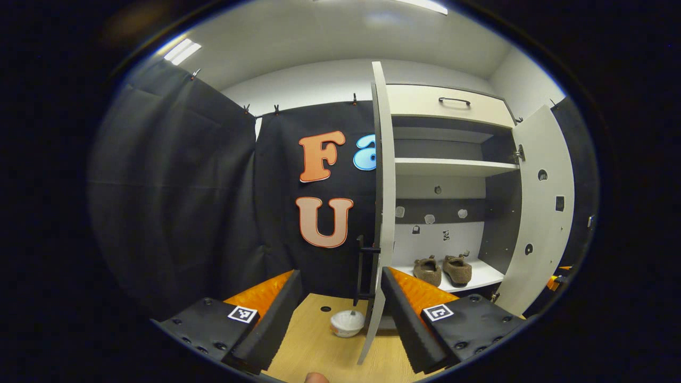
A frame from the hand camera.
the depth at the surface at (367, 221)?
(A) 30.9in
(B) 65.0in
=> (A) 30.9in
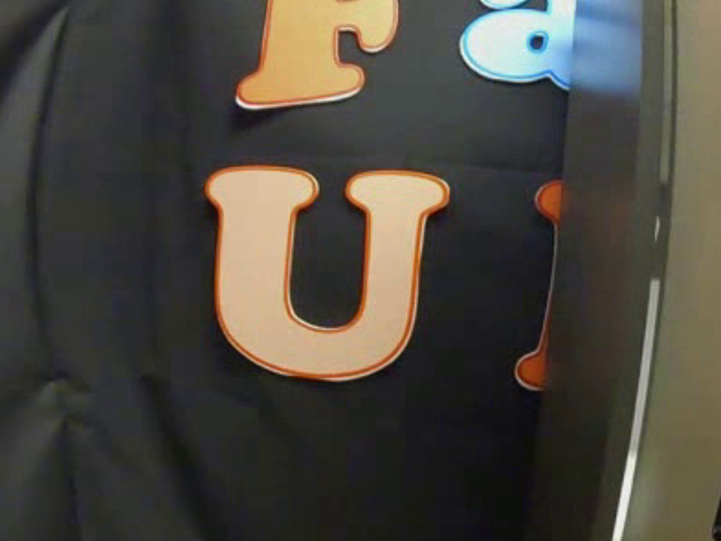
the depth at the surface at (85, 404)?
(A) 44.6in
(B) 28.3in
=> (B) 28.3in
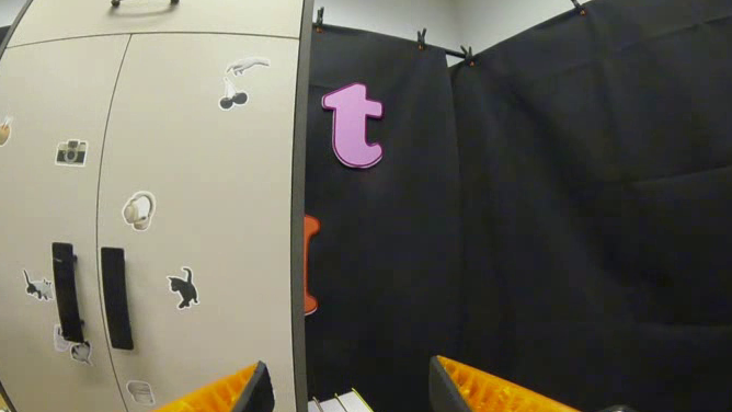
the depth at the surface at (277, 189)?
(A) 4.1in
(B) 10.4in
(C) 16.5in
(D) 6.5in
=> (C) 16.5in
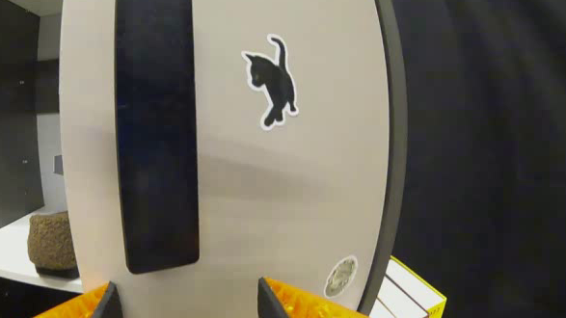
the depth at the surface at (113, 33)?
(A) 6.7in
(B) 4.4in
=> (B) 4.4in
